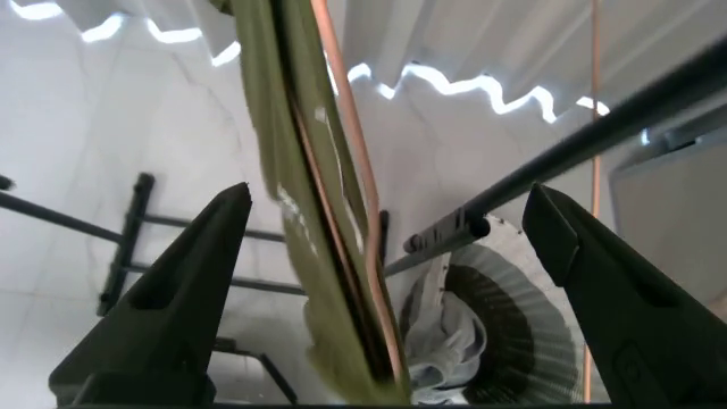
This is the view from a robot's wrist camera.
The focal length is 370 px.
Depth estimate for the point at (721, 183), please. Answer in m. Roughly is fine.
0.99
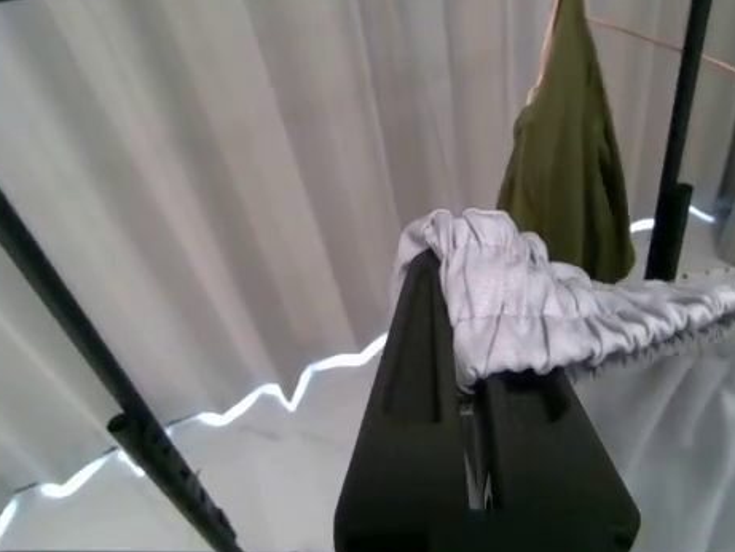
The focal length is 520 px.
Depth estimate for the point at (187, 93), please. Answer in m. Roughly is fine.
1.04
